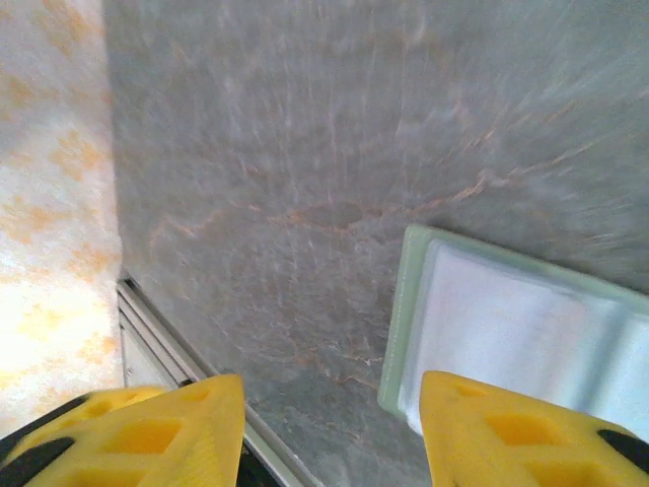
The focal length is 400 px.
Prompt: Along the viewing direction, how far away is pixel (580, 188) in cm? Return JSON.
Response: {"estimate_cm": 13.5}

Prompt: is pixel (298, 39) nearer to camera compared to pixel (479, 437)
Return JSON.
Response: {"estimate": false}

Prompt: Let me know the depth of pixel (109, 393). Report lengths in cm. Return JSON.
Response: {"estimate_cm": 18.8}

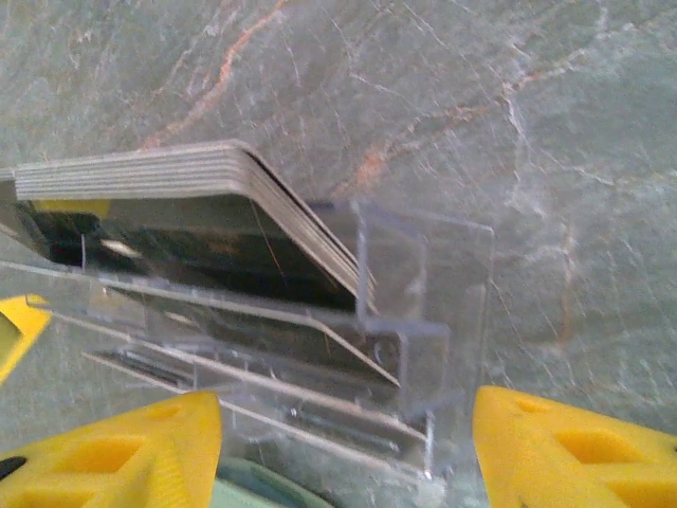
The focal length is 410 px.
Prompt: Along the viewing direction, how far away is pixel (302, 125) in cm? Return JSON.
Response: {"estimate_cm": 20.3}

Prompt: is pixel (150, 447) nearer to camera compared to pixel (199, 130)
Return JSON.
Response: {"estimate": true}

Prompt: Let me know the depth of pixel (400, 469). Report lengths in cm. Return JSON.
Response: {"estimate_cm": 16.9}

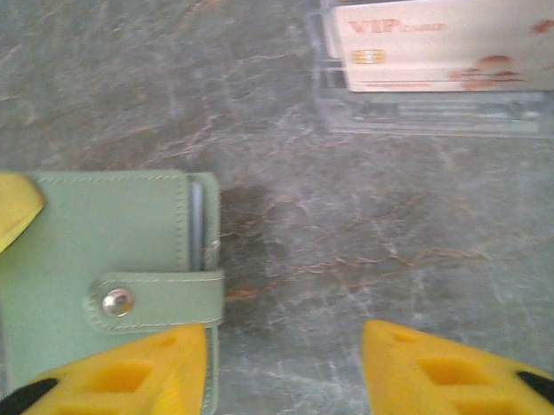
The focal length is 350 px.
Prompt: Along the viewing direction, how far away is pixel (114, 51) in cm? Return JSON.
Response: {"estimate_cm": 21.7}

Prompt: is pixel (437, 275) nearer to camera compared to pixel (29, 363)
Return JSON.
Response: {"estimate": false}

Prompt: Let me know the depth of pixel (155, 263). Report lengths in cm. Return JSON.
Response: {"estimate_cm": 13.6}

